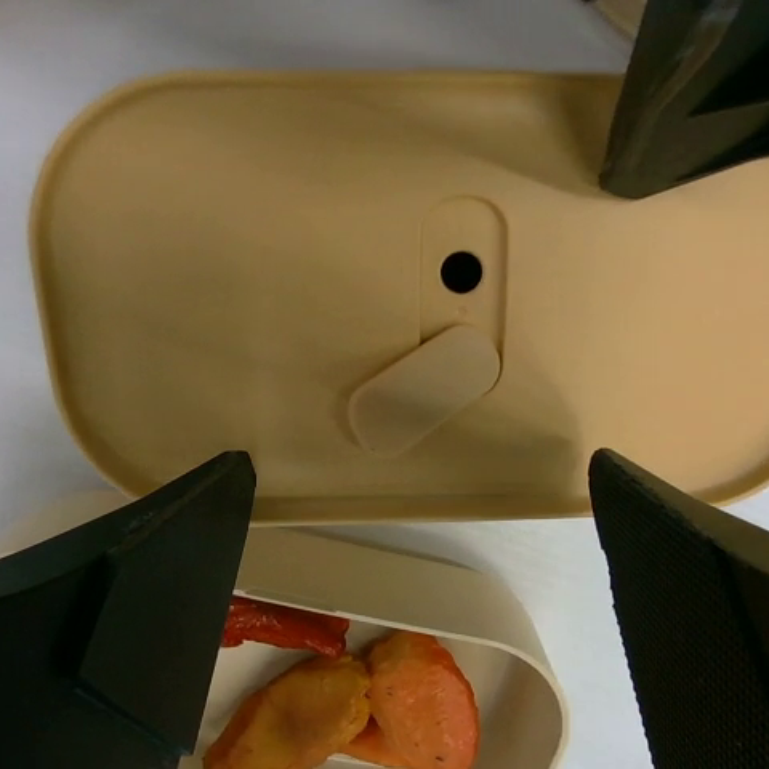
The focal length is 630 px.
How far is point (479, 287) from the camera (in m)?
0.15
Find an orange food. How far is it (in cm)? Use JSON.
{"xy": [356, 705], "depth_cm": 20.1}
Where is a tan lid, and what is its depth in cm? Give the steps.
Position in the image: (292, 273)
Opposite edges: (451, 72), (451, 521)
Size in pixels = 521 - 72 = 449 px
Real size ≈ 10.3 cm
Distance from the camera = focal length · real size / size in pixels = 630 · 10.3 / 449 = 14.5 cm
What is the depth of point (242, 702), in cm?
22.2
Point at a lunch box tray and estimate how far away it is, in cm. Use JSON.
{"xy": [508, 617], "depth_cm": 19.4}
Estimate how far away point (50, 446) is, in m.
0.20
